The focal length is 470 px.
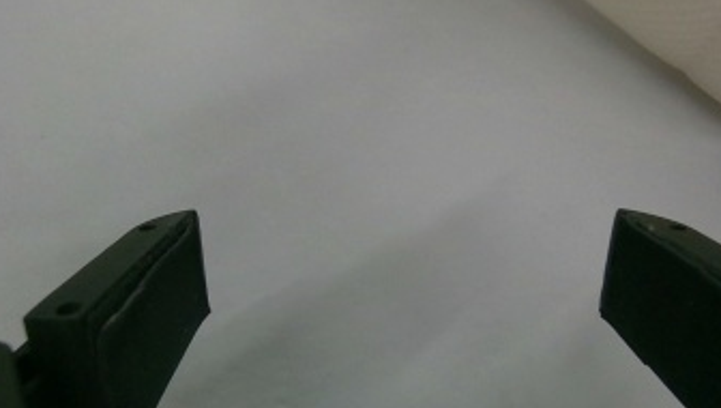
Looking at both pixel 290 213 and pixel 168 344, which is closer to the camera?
pixel 168 344

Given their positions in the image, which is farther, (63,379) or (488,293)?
(488,293)

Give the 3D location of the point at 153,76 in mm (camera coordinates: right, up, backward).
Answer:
(-77, 47, -171)

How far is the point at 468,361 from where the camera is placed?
137 millimetres

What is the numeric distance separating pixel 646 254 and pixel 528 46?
13.9 cm

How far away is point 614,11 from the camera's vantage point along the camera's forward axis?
0.651 feet

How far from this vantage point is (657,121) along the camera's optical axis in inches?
7.32

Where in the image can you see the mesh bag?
(700, 18)

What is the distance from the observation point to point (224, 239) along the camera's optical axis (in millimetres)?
146

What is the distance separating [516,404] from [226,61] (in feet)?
0.51

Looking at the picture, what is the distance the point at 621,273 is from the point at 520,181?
0.08 meters

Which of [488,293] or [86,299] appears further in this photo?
[488,293]

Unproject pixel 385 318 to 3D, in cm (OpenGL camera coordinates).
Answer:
(0.7, -3.4, -14.0)

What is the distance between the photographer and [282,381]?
0.424ft

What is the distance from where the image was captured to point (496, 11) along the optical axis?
206 millimetres

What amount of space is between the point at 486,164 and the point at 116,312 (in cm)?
13.4

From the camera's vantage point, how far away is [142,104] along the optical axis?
0.543 feet

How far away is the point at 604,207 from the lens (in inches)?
6.50
